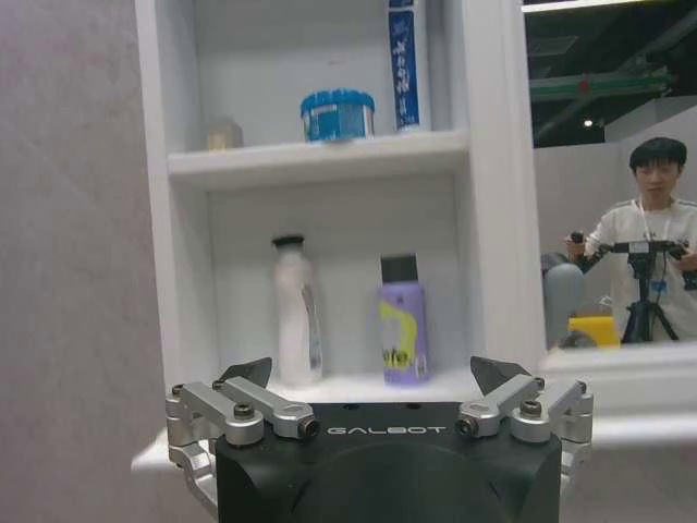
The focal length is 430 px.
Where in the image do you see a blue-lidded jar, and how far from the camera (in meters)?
[337,114], 0.377 meters

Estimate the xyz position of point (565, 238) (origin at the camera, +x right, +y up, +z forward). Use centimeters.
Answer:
(20.8, 2.7, 41.1)

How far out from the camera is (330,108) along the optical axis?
1.232 ft

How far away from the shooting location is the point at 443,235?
0.471 m

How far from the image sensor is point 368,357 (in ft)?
1.548

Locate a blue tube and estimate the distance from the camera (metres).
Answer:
(403, 64), 0.423 metres

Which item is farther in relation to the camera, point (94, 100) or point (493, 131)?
point (94, 100)

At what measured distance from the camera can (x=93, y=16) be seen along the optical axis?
1.648 feet

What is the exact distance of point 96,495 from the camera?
0.525 metres

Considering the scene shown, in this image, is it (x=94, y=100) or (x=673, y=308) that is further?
(x=94, y=100)

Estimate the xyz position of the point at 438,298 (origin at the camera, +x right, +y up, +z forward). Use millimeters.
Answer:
(95, -35, 466)

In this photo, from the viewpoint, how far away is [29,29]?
0.507 meters

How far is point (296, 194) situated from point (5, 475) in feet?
1.658

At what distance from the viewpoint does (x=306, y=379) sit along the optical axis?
43.0cm

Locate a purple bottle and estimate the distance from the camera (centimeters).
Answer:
(400, 319), 40.7 centimeters

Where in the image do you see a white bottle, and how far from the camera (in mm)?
(296, 309), 427 mm

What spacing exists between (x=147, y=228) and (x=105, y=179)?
7.9cm

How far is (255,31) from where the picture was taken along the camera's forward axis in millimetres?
486

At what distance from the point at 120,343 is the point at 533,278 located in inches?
18.26

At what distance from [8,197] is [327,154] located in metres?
0.421
